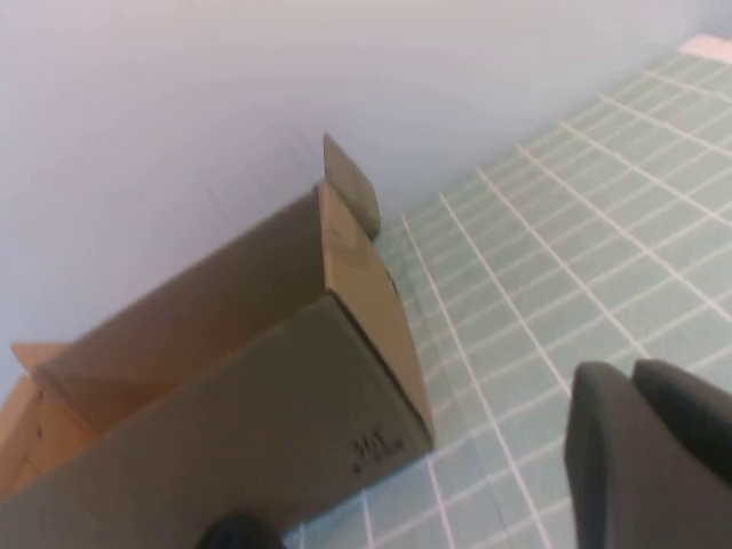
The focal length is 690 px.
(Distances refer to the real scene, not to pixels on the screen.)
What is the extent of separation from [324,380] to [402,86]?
41.6 centimetres

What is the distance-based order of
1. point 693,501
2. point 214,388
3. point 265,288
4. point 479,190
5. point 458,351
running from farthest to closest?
point 479,190 > point 265,288 > point 458,351 > point 214,388 > point 693,501

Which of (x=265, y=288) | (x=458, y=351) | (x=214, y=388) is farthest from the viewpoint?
(x=265, y=288)

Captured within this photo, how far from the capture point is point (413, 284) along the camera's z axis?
660 mm

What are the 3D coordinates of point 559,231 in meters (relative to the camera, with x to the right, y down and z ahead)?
(0.165, -0.048, 0.583)

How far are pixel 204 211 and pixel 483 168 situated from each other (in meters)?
0.31

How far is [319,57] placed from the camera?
0.70 metres

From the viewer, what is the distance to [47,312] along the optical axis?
2.531ft

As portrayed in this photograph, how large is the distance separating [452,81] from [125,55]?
326 mm

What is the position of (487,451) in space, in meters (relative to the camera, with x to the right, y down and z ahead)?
(0.075, 0.098, 0.420)

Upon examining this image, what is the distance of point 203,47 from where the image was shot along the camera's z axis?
26.70 inches

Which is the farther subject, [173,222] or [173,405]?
[173,222]

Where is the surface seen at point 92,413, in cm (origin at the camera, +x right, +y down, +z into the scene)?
(-24.7, 11.3, 63.6)

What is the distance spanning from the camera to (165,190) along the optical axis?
2.410ft

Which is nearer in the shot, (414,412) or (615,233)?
(414,412)

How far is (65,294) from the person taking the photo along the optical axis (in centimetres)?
76.6

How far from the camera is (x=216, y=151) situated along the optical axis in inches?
28.54

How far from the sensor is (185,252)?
0.77m

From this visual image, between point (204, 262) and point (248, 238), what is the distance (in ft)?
0.14

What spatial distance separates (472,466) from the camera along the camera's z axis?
417 mm

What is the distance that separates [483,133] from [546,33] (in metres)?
0.12

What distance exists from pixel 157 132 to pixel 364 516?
456 millimetres

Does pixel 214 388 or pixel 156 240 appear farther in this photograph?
pixel 156 240
